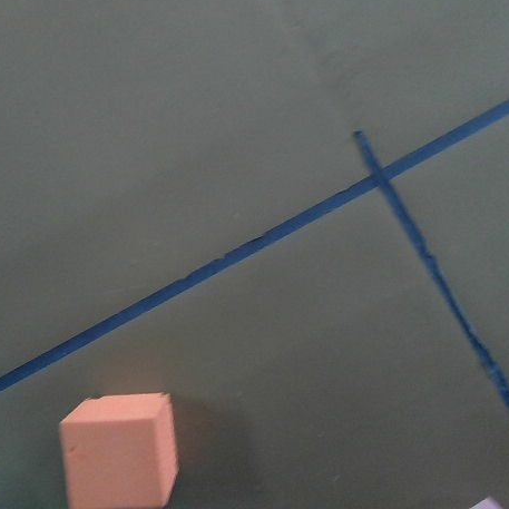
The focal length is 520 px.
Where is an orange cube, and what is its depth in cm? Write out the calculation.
Position in the image: (116, 437)
Edge pixels: (63, 457), (175, 448)
Size in the image = √((175 - 63)² + (457 - 448)²) = 112 px
Real size ≈ 7.6 cm
Depth = focal length × real size / size in the image = 520 × 7.6 / 112 = 35.3 cm
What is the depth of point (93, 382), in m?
0.390
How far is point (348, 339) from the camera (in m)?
0.383
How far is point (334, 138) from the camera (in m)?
0.382
